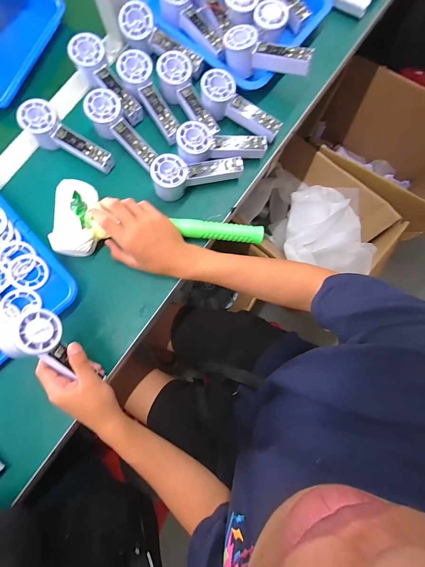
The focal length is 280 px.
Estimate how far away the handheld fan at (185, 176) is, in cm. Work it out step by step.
Edges: (149, 173), (241, 173)
Real span: about 15.6 cm
Span in the image = 241 - 149 = 92 px
Depth = focal length * real span / span in the image = 280 * 15.6 / 92 = 47.5 cm
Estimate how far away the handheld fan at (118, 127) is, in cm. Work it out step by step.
Edges: (93, 89), (149, 172)
Real span: about 17.1 cm
Span in the image = sqrt((149 - 93)^2 + (172 - 89)^2) = 100 px
Depth = focal length * real span / span in the image = 280 * 17.1 / 100 = 47.9 cm
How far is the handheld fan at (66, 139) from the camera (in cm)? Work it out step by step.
Edges: (22, 103), (107, 174)
Real span: about 19.2 cm
Span in the image = sqrt((107 - 22)^2 + (174 - 103)^2) = 111 px
Depth = focal length * real span / span in the image = 280 * 19.2 / 111 = 48.4 cm
